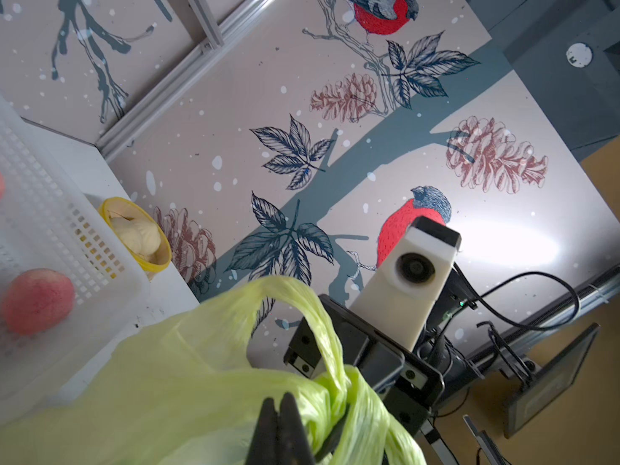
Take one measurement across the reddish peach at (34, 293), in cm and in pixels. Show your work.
True size ≈ 6.4 cm
Edges: (25, 272), (49, 328)
Size in the image = √((49 - 25)² + (328 - 272)²) = 61 px
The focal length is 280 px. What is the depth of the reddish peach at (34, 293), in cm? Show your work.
Distance = focal length · true size / size in the image = 280 · 6.4 / 61 = 29.4 cm
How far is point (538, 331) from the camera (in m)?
0.682
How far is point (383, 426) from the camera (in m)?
0.131
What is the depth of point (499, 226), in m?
0.701
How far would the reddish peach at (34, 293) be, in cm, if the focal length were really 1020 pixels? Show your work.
Distance = focal length · true size / size in the image = 1020 · 6.4 / 61 = 107.0 cm
